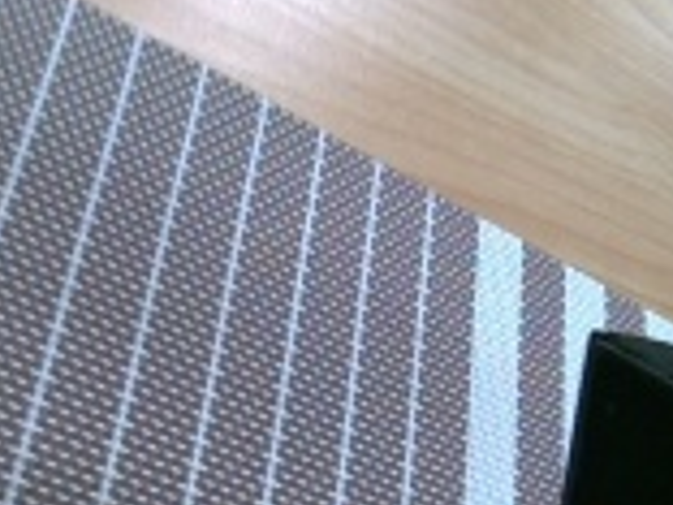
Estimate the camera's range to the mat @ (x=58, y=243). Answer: 5.3 in.
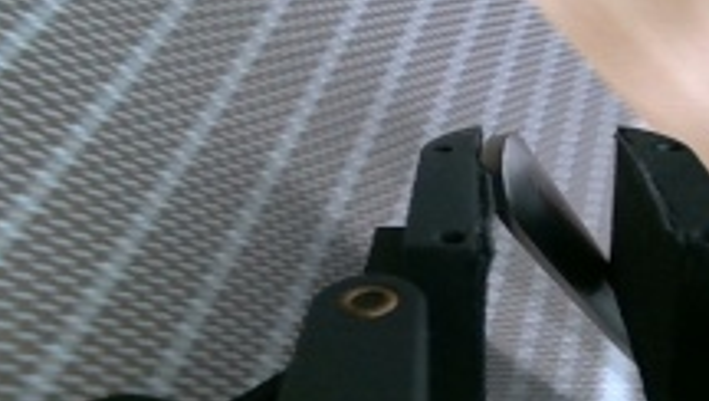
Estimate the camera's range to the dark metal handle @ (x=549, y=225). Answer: 3.8 in.
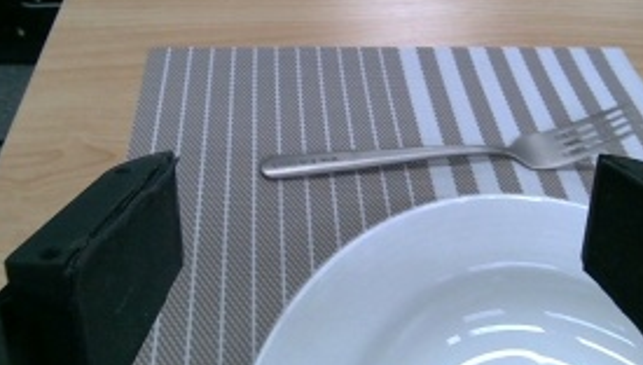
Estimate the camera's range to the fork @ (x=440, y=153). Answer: 10.3 in.
